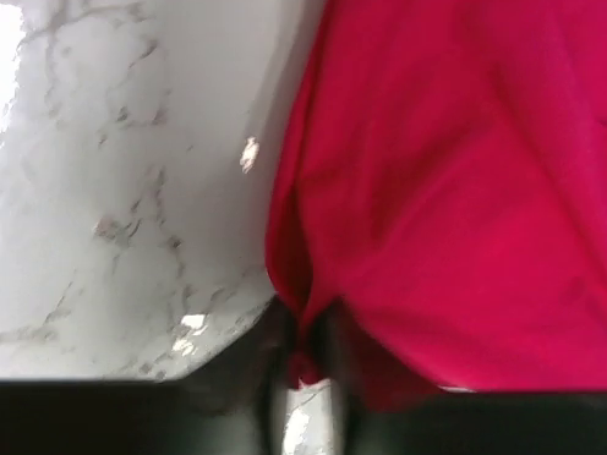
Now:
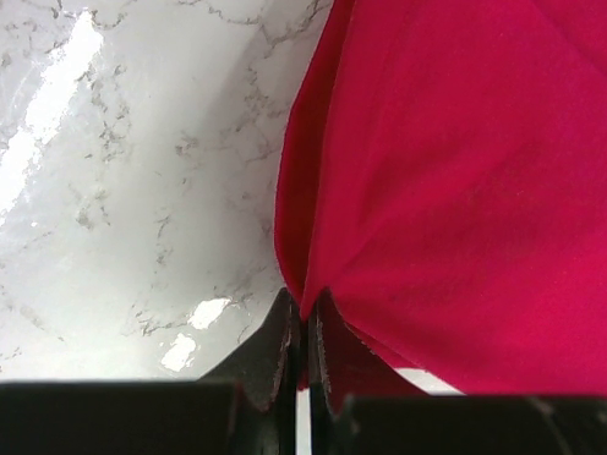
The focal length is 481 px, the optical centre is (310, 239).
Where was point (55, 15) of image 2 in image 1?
out of view
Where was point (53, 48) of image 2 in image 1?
out of view
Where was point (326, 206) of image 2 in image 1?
moved
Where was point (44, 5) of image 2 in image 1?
out of view
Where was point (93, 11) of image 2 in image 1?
out of view
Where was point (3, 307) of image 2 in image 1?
out of view
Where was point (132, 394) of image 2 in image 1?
on the gripper
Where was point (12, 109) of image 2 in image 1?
out of view
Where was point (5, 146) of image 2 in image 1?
out of view
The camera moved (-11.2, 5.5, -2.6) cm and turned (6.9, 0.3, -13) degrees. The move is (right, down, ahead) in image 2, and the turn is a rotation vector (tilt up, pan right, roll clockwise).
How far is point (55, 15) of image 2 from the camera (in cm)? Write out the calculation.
In image 1: out of view, so can't triangulate
Depth ≈ 11.4 cm
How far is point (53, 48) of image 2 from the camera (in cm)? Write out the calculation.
In image 1: out of view, so can't triangulate
Depth ≈ 11.6 cm
